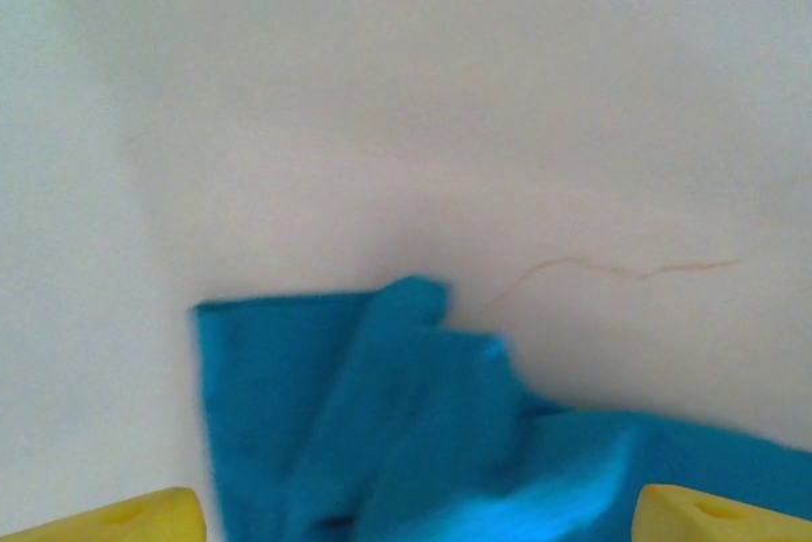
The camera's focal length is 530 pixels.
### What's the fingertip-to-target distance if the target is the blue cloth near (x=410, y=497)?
about 0.046 metres

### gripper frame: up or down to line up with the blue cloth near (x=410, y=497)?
down

